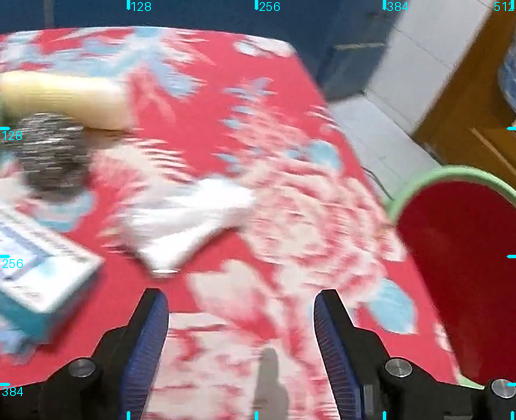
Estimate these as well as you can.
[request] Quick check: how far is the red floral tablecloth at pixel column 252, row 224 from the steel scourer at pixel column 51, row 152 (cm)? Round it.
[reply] 12 centimeters
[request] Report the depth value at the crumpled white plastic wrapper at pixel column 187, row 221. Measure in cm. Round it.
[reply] 18 centimeters
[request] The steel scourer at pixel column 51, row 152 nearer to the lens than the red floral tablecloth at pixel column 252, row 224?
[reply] yes
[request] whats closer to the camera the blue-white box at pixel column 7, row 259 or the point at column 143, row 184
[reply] the blue-white box at pixel column 7, row 259
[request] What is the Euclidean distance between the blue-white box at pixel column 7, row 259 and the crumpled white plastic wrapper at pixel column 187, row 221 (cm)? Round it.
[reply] 9 centimeters
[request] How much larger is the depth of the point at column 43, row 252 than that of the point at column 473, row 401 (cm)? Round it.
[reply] 8 centimeters
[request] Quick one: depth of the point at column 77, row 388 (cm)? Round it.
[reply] 7 centimeters
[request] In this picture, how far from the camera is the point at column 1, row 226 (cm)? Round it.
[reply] 15 centimeters
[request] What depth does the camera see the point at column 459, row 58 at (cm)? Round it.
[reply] 113 centimeters
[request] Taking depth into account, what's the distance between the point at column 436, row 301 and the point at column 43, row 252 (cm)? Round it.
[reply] 53 centimeters
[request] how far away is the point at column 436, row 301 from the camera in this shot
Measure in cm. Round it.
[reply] 50 centimeters
